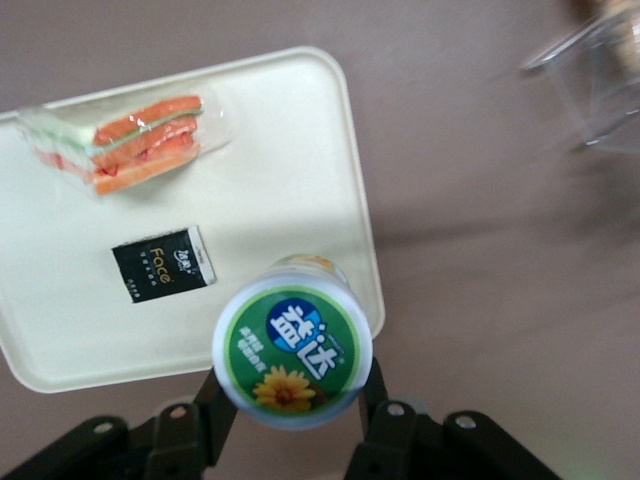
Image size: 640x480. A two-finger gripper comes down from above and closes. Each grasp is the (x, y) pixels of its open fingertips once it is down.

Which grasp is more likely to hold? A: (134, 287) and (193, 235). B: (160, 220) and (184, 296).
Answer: B

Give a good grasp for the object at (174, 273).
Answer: [[155, 222], [182, 298]]

